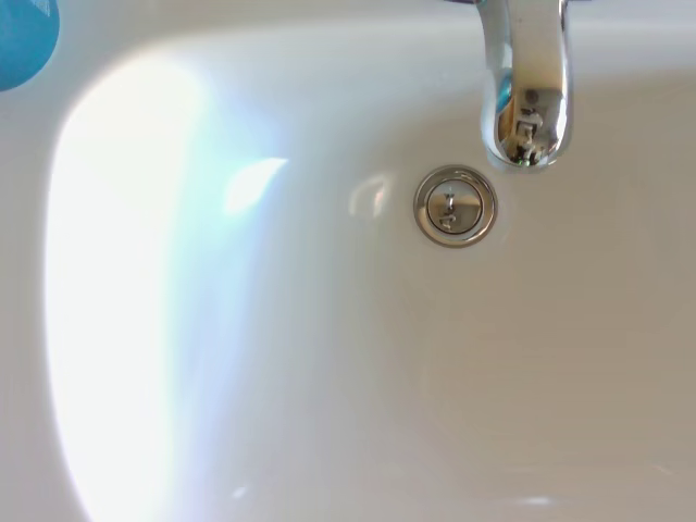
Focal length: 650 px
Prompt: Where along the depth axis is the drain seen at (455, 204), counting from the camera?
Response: It's roughly 16.7 in from the lens.

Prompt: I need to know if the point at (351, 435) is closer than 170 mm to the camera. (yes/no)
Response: no

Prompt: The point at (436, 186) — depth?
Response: Approximately 16.7 in.

